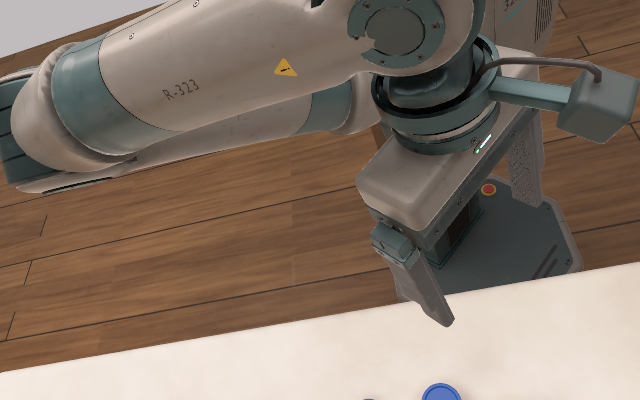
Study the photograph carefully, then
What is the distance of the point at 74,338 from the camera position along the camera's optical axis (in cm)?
212.0

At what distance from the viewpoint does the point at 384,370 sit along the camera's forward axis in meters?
0.894

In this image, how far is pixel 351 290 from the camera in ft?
6.084

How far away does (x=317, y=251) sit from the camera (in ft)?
6.552

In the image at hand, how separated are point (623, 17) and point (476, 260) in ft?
4.995

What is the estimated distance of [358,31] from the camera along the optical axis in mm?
206

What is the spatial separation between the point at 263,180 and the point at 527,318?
1601mm

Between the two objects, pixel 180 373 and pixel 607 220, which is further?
pixel 607 220

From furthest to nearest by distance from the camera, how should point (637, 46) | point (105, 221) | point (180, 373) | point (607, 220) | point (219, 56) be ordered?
point (105, 221) > point (637, 46) > point (607, 220) > point (180, 373) > point (219, 56)

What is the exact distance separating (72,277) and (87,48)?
7.627 ft

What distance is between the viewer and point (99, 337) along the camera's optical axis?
6.836 ft

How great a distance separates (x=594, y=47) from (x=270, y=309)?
1.809 m

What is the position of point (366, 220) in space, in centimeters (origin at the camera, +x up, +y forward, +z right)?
(-8.5, 201.0, 19.2)

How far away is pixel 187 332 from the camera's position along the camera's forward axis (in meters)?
1.967

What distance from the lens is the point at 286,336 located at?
989mm

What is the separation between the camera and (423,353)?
890 mm

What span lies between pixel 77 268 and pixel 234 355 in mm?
1676

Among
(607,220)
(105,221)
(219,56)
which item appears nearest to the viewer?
(219,56)

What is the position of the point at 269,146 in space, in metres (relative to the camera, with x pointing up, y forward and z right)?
(0.266, 2.422, -0.251)

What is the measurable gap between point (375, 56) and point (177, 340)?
1.950 metres

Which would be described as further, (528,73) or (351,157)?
(351,157)

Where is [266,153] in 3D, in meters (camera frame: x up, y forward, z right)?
(0.229, 2.401, -0.264)

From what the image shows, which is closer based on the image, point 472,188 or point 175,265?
point 472,188
